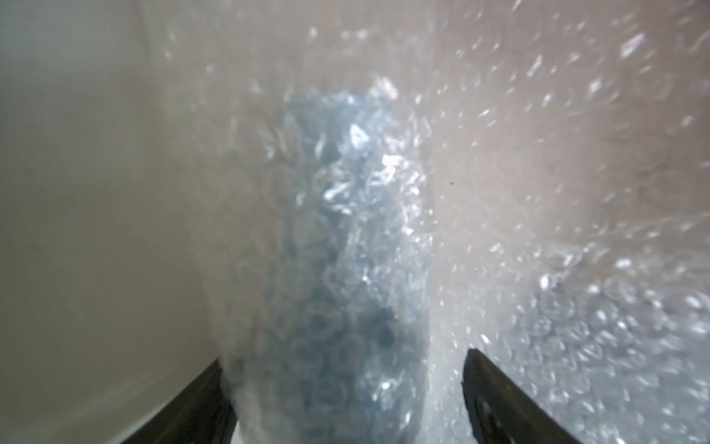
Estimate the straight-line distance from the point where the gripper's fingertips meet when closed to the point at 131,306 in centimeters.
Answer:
7.7

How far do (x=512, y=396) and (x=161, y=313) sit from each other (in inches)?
4.42

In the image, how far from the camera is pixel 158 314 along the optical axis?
8.4 cm

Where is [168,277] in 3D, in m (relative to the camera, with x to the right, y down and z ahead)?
(-0.062, 0.018, 0.083)

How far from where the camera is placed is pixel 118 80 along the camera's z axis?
0.221 feet

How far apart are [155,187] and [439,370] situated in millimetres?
150

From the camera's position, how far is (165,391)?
8.9 centimetres

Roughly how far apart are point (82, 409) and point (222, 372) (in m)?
0.043

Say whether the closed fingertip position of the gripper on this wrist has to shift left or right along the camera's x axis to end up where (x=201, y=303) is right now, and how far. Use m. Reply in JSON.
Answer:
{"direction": "left", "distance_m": 0.056}

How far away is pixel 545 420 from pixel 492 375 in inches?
0.65

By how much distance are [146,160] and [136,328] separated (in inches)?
2.02

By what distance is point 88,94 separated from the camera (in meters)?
0.065

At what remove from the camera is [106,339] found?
7.7 cm

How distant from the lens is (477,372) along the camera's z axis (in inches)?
3.30

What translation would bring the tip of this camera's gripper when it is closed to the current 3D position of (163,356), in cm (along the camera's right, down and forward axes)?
(-6.7, -0.6, -0.9)

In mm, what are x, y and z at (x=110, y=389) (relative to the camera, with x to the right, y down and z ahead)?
(-78, 51, 79)

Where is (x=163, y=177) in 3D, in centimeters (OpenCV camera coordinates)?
(-6.0, -1.3, 7.8)

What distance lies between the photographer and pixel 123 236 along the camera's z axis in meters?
0.075

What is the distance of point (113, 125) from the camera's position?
0.069 m

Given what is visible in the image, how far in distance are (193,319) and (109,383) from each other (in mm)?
27

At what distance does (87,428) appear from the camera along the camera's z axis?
0.078m

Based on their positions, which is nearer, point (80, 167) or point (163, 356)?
point (80, 167)
